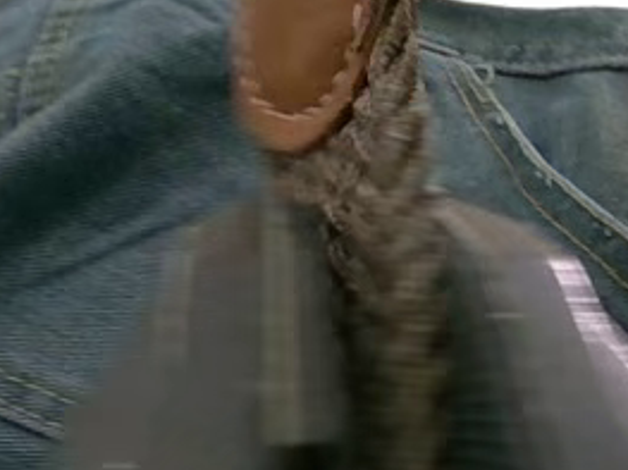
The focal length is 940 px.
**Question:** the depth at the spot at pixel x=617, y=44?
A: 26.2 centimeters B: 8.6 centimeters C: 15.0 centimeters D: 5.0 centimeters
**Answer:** A: 26.2 centimeters

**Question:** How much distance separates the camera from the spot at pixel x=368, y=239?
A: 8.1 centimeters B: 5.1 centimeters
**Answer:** A: 8.1 centimeters

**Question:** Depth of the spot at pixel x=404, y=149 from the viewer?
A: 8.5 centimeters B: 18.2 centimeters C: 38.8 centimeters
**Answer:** A: 8.5 centimeters

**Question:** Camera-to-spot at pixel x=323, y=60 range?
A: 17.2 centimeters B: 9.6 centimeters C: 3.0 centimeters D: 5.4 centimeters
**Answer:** B: 9.6 centimeters

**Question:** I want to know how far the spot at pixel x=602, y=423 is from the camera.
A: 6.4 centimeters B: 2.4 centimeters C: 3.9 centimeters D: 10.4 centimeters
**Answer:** A: 6.4 centimeters

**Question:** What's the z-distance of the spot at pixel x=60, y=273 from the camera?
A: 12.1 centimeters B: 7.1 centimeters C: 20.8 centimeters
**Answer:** C: 20.8 centimeters

